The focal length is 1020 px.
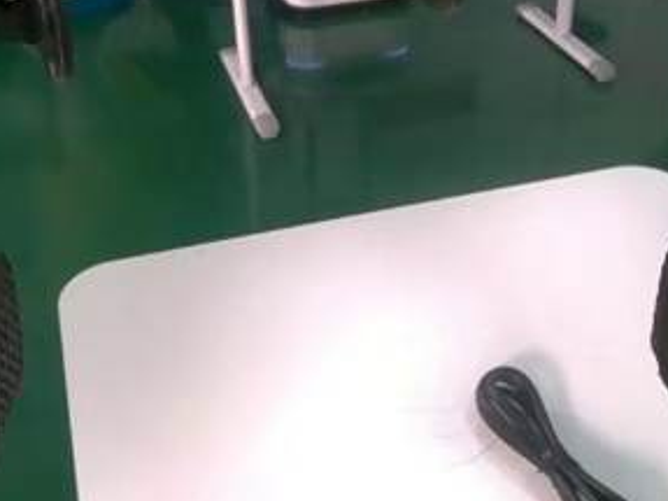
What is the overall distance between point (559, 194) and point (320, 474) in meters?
0.40

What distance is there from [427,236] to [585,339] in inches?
6.76

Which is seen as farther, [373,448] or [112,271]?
[112,271]

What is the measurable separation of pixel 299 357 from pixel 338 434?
0.266ft

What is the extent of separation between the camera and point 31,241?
80.83 inches

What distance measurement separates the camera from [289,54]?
2.73 m

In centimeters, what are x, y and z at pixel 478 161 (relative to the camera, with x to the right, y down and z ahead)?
(31.6, -19.7, 227.7)

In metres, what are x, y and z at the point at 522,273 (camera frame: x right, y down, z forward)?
(0.152, 0.019, 0.842)

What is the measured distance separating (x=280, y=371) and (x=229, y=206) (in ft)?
4.64

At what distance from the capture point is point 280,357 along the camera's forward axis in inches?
29.81

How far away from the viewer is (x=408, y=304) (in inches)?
31.89

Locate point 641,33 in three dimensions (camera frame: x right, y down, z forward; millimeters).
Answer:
(827, -588, 2786)

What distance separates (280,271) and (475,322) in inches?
6.52

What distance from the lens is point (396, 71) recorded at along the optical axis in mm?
2633

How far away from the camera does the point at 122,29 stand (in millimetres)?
2889

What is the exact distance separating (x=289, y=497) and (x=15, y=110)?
2063mm

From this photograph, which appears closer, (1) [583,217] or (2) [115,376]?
(2) [115,376]

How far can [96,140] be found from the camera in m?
2.36

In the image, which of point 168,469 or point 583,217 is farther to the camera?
point 583,217

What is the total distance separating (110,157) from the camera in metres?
2.31

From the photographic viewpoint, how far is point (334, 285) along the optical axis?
0.83 meters
